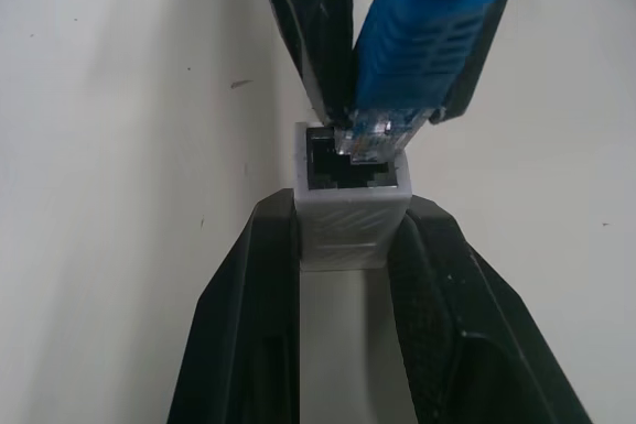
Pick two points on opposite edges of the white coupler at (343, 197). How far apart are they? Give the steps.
Real size ≈ 2.0 cm
Edge pixels: (294, 197), (410, 197)
Size in the image = 410 - 294 = 116 px
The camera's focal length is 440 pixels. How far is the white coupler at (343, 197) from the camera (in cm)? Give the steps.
Depth = focal length · real size / size in the image = 440 · 2.0 / 116 = 7.6 cm
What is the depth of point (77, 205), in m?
0.111
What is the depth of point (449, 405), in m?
0.062
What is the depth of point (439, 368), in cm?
6.3
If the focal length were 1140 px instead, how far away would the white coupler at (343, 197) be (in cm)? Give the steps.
Depth = focal length · real size / size in the image = 1140 · 2.0 / 116 = 19.7 cm
